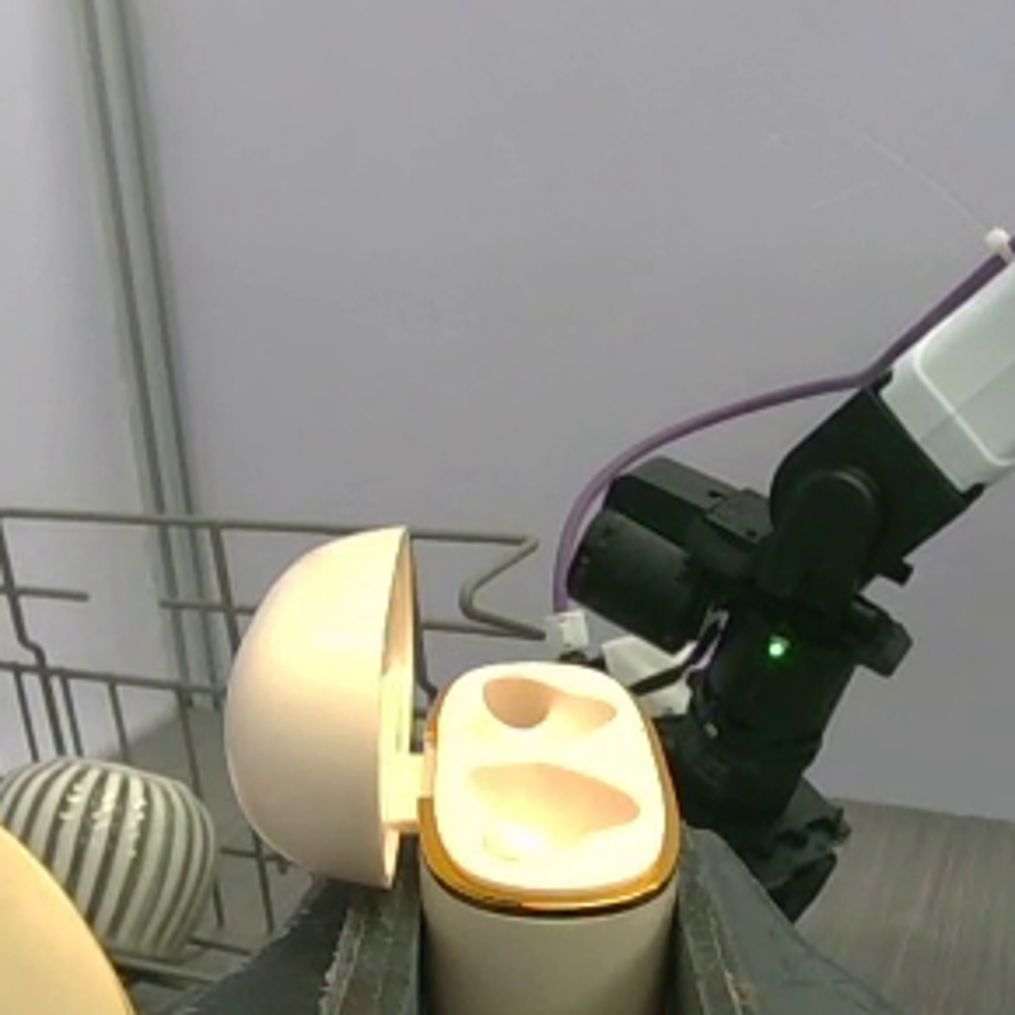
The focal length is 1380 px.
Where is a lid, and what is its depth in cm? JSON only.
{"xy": [323, 768], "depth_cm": 11.1}
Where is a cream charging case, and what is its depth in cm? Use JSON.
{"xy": [533, 785], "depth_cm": 12.3}
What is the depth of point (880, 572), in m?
0.50
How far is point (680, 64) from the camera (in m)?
0.78
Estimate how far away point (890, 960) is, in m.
0.67
